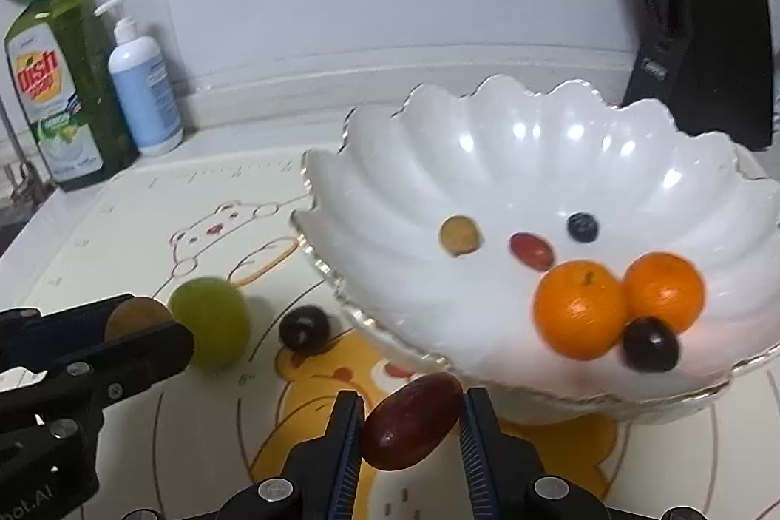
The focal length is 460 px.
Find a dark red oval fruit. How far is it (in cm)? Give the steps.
Pixel: (413, 421)
Opposite edges: (387, 396), (437, 446)
Span in the image = √((437 - 387)² + (446 - 396)²) = 71 px
Real span ≈ 1.8 cm
Depth = focal length × real span / span in the image = 460 × 1.8 / 71 = 11.7 cm
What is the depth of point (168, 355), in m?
0.14
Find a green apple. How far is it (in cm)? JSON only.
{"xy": [212, 318], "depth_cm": 20.8}
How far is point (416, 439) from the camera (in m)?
0.11
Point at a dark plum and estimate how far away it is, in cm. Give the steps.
Pixel: (304, 328)
Opposite edges: (298, 307), (314, 356)
Span in the image = √((314 - 298)² + (356 - 307)²) = 52 px
Real span ≈ 2.6 cm
Depth = focal length × real span / span in the image = 460 × 2.6 / 52 = 23.0 cm
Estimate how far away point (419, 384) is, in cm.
12.1
